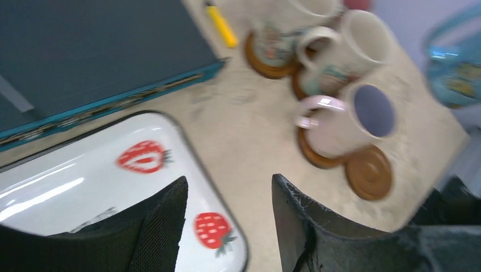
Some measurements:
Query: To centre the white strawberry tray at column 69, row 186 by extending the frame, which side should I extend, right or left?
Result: left
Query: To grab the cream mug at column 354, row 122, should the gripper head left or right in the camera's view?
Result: right
